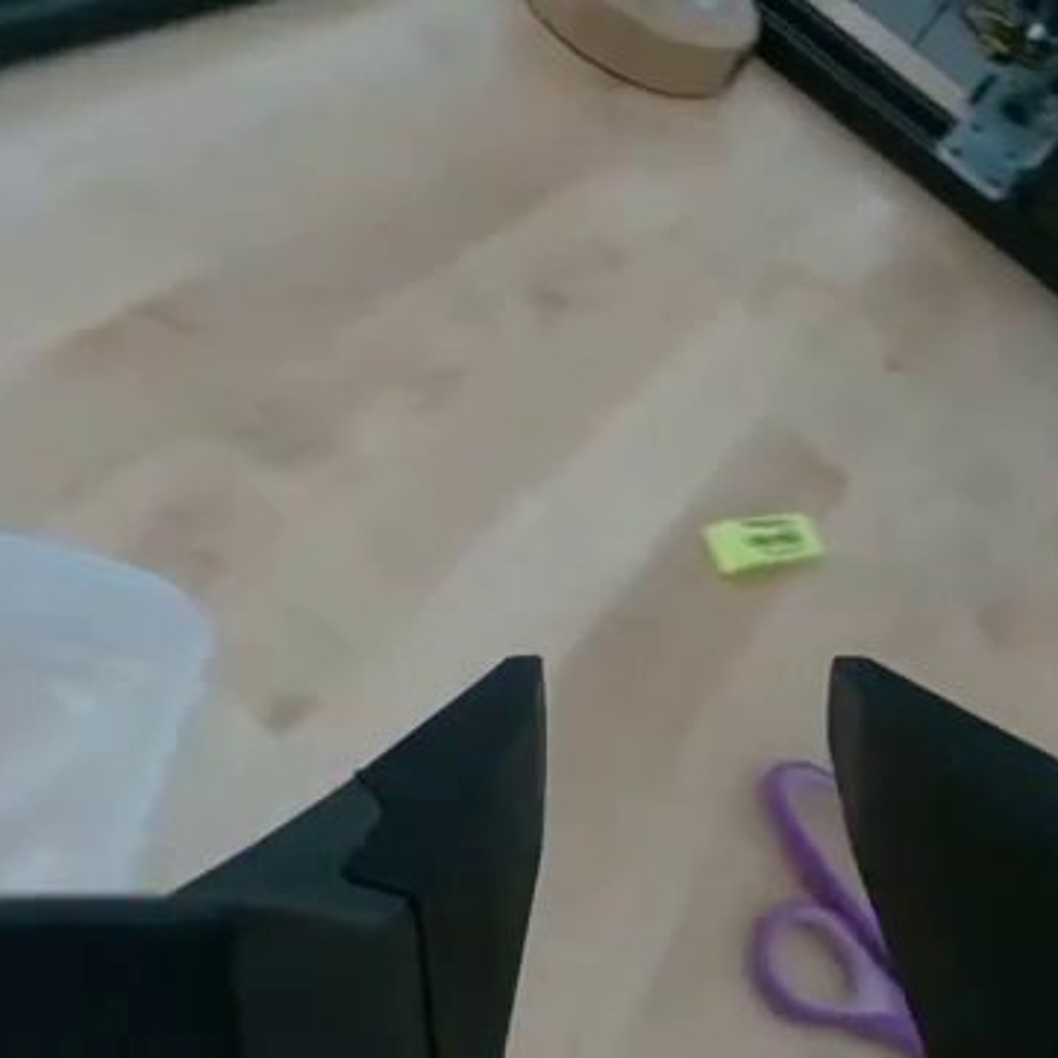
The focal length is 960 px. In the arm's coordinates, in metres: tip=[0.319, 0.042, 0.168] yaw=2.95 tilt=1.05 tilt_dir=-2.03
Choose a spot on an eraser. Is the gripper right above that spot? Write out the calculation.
Eraser: at (762, 545)
Going straight down, the gripper lands at: (357, 996)
Offset right in the image ≈ 0.128 m
Offset up in the image ≈ 0.169 m
Image right, in the arm's axes = (cos(yaw), sin(yaw)) = (cos(2.95), sin(2.95)) = (-0.982, 0.190)
Image up, in the arm's axes = (-sin(yaw), cos(yaw)) = (-0.190, -0.982)
Move = offset right × image right + offset up × image up = 0.128 × (-0.982, 0.190) + 0.169 × (-0.190, -0.982) = (-0.158, -0.142) m
Goal = tip + move = (0.319, 0.042) + (-0.158, -0.142) = (0.161, -0.100) m
Length of the move = √((-0.158)² + (-0.142)²) = 0.212 m
Lined up (within 0.02 m)? 0.212 ≥ 0.02, so no
